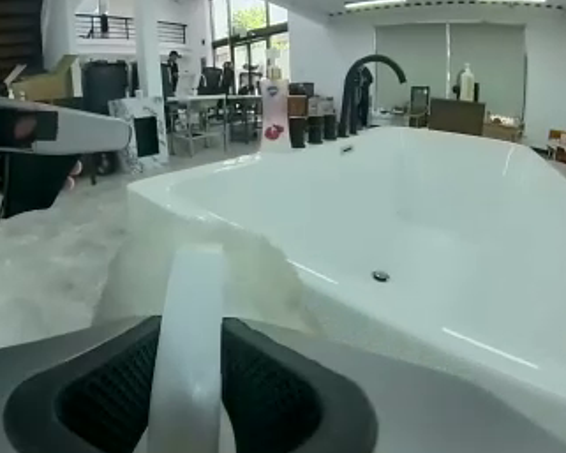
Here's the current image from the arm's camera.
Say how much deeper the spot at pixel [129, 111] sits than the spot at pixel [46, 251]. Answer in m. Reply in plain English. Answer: Relative to the spot at pixel [46, 251], the spot at pixel [129, 111] is further back by 1.13 metres.
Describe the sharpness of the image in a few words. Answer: Somewhat soft and blurry
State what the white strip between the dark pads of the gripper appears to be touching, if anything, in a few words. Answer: Unclear, possibly a pale sponge-like material
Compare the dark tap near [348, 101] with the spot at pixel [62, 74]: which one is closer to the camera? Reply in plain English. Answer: Between the dark tap near [348, 101] and the spot at pixel [62, 74], the one closer to the camera is the dark tap near [348, 101].
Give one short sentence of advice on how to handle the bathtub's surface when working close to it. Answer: Move gently and avoid knocking hard parts against the glossy white surface, so it doesn't get scratched or chipped.
